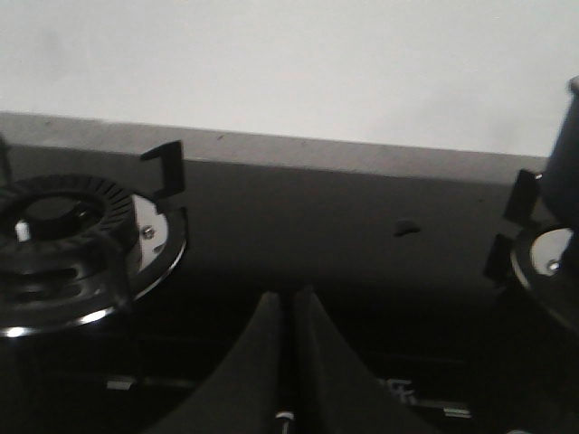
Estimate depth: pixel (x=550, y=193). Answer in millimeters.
299 millimeters
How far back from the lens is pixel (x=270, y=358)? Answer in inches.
3.2 inches
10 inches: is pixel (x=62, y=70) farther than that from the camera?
yes
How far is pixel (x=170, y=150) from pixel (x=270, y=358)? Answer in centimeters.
33.8 centimeters
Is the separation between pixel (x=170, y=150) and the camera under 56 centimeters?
yes
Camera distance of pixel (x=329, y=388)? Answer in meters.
0.072 meters
